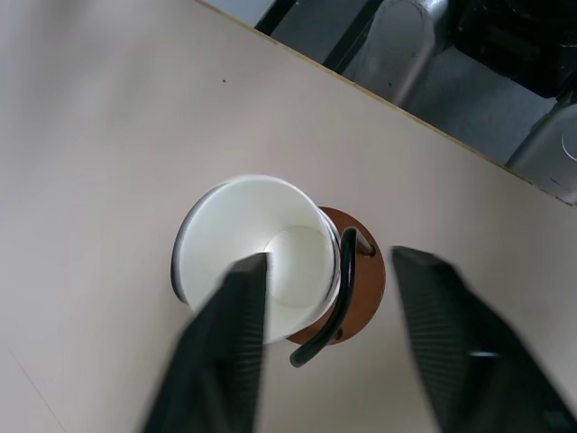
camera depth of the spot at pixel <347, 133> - 276 mm.
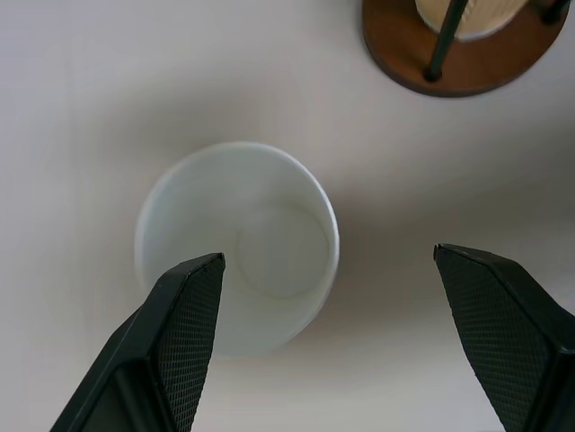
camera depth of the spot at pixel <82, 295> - 219 mm.
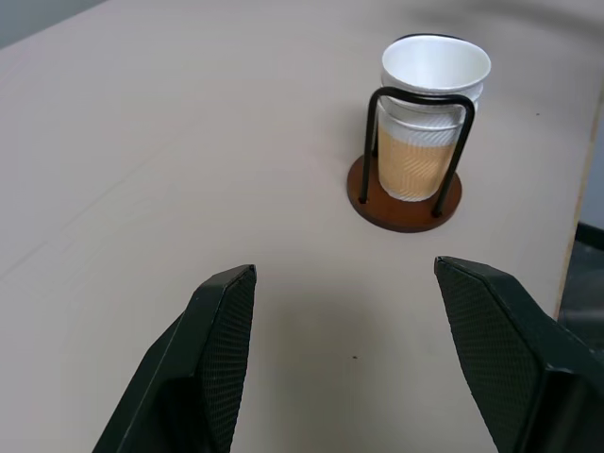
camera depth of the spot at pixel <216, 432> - 68 mm.
